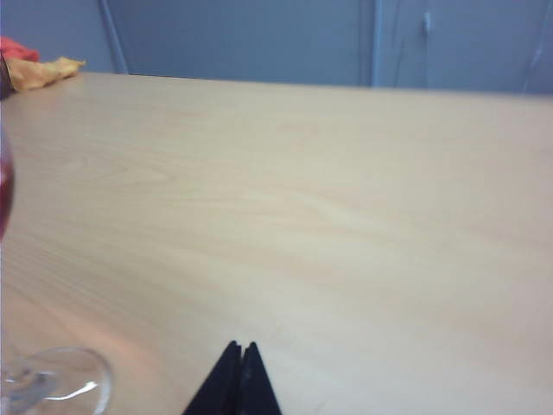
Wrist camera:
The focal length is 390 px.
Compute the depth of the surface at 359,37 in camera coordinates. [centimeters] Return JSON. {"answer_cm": 167.0}
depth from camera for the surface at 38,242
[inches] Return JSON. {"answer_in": 14.0}
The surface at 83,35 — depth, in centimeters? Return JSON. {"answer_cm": 213.8}
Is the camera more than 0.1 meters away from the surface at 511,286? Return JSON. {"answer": true}
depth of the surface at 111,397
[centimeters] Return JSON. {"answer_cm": 21.6}
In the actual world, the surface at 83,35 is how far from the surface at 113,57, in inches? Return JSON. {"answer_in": 8.4}
